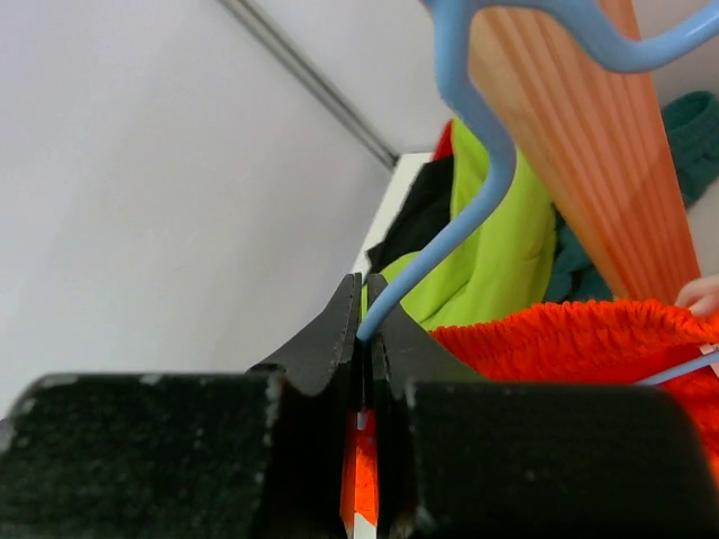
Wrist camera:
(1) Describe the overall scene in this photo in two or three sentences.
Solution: A dark two-fingered gripper reaches in from the bottom of the view, with a light blue hanger between its fingertips and a bright orange-red garment with a gathered edge nearby. Behind them are a wooden slab or post and a pile of clothes in lime green, black, red and dark green. A plain pale surface fills the left side.
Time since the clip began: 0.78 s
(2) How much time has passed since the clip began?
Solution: 0.78 seconds have passed since the clip began.
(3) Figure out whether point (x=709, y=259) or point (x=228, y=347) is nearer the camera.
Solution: point (x=709, y=259)
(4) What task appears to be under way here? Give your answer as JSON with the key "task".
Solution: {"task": "putting a garment on a hanger or taking it off"}
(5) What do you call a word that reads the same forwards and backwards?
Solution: A palindrome
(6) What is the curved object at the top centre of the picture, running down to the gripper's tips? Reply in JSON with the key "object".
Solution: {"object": "light blue hanger"}
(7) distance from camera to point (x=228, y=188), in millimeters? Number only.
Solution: 727
